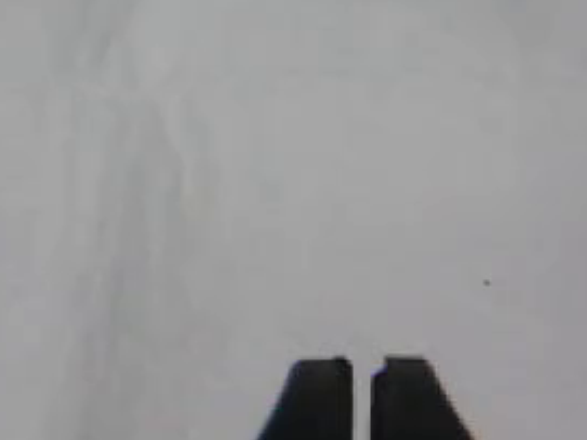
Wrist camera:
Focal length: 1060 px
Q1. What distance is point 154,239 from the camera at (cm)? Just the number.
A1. 27.7

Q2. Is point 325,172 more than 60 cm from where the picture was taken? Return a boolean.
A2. False

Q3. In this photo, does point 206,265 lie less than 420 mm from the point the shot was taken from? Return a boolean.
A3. True

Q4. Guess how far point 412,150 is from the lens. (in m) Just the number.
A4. 0.297

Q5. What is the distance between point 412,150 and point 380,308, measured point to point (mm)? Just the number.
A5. 55

